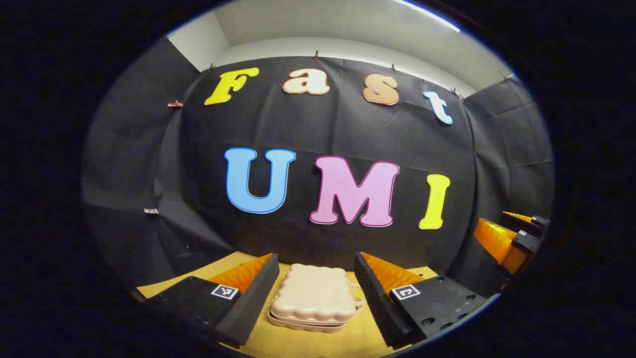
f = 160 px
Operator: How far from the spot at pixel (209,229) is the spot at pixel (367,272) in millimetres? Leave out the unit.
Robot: 913
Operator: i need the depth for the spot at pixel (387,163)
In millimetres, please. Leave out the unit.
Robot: 632
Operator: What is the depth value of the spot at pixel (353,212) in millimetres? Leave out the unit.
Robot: 632
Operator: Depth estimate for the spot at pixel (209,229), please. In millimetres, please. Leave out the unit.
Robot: 698
